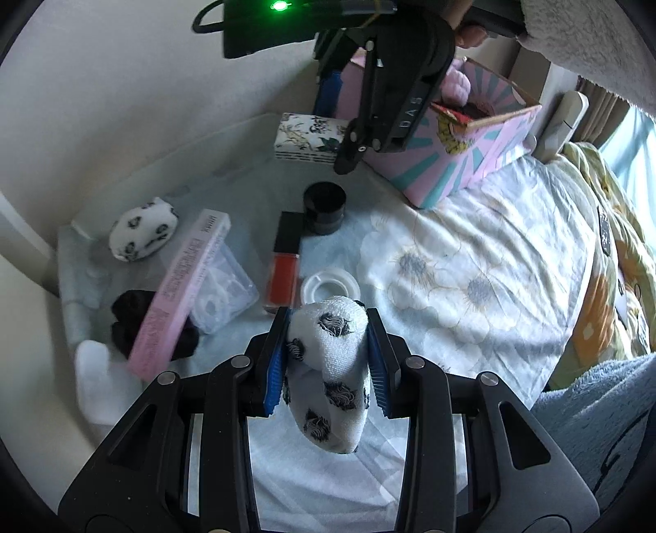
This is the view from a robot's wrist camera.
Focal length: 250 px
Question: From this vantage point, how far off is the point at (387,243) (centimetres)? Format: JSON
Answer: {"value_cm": 23.2}

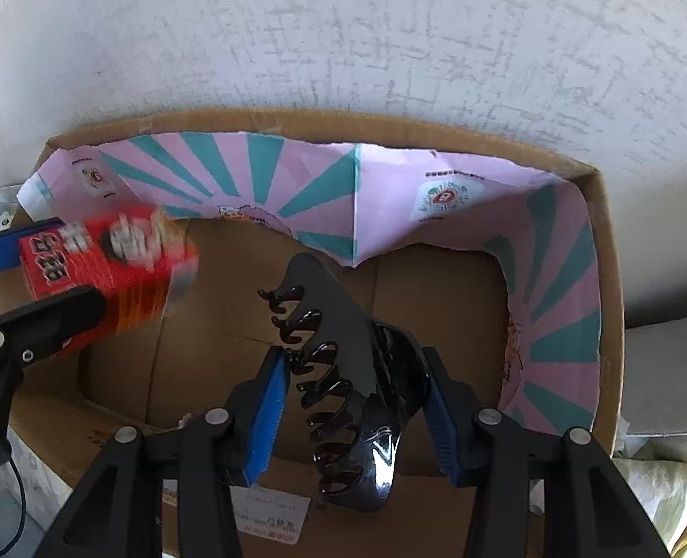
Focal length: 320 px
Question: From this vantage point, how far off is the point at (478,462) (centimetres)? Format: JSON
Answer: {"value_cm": 6.1}

